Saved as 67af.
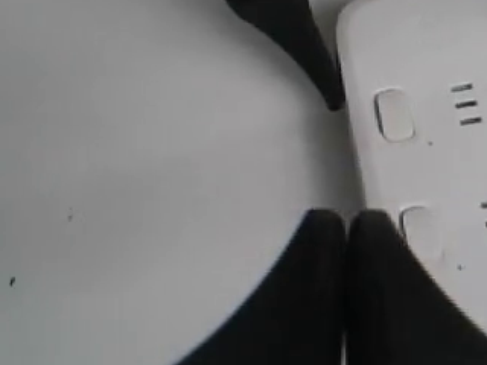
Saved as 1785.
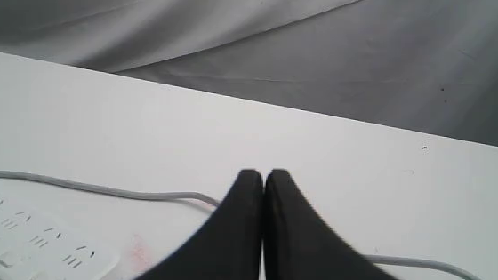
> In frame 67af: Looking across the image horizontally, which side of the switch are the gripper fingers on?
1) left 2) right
1)
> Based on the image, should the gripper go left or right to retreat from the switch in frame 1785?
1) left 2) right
2)
